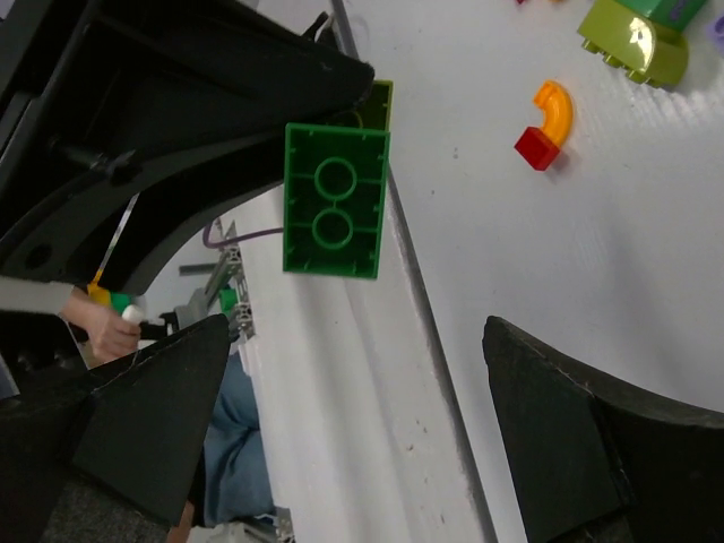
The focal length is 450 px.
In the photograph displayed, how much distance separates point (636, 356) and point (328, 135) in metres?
0.21

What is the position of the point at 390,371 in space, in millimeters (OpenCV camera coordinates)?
(20, 104, 452)

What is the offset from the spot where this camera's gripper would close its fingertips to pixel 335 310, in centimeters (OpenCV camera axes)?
(-4.0, 3.5, 42.3)

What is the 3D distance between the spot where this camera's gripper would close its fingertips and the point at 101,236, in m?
0.10

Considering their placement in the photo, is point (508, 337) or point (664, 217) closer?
point (508, 337)

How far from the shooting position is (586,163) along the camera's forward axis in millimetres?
261

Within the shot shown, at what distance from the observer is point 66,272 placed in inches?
6.05

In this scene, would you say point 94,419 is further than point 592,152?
No

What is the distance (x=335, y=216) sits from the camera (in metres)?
0.14

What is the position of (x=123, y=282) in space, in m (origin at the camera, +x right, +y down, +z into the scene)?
(-0.096, 0.005, 0.172)

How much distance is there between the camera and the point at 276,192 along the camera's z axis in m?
0.70

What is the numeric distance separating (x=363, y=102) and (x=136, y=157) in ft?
0.23

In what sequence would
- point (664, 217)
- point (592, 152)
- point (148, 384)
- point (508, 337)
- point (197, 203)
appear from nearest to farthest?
point (148, 384)
point (508, 337)
point (197, 203)
point (664, 217)
point (592, 152)

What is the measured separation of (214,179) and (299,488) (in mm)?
677

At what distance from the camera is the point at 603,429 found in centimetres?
7.2

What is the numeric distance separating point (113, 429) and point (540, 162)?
258mm

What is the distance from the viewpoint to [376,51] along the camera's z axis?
43.9 cm

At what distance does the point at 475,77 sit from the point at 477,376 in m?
0.23

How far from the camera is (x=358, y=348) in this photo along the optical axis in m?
0.53

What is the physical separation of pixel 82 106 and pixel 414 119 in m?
0.31

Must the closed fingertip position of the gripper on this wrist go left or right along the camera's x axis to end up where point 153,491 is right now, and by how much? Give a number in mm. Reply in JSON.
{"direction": "left", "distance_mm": 43}

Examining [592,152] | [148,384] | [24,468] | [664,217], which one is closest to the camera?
[24,468]

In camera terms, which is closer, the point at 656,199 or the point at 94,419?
the point at 94,419

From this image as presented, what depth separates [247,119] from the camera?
0.14 m

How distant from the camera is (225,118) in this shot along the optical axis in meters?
0.14

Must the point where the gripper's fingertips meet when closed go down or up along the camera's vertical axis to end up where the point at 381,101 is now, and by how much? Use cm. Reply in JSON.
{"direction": "up", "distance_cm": 7.6}

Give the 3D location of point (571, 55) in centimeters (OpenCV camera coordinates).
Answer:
(12.0, -12.8, 26.4)
